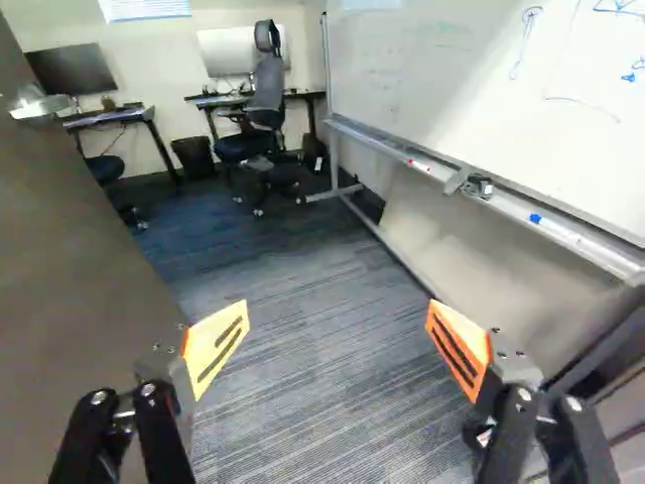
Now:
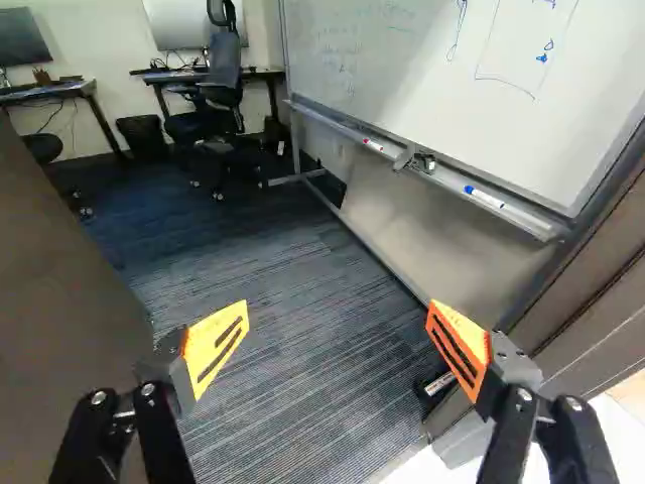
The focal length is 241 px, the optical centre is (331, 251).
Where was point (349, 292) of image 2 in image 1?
[388, 317]
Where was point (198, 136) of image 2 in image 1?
[242, 156]
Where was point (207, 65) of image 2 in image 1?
[252, 89]
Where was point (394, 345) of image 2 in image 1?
[439, 381]
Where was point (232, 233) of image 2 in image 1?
[271, 249]
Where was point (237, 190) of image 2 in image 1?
[276, 206]
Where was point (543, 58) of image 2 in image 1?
[631, 78]
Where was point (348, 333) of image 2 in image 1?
[388, 362]
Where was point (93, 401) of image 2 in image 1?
on the gripper
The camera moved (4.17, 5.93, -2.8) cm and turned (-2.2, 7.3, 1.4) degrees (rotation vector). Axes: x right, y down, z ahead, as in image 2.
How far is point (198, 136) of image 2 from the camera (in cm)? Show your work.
Match in image 1: (242, 156)
Lens distortion: small
Without the rotation = (242, 156) rotated by (2.2, -7.3, -1.4) degrees = (201, 142)
Disparity in y = 142 - 136 = 6 px, too small to triangulate
Estimated depth ≈ 169.9 cm
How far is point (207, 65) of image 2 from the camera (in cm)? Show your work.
Match in image 1: (252, 89)
Lens distortion: small
Without the rotation = (252, 89) rotated by (2.2, -7.3, -1.4) degrees = (209, 68)
Disparity in y = 68 - 65 = 3 px, too small to triangulate
Estimated depth ≈ 235.2 cm
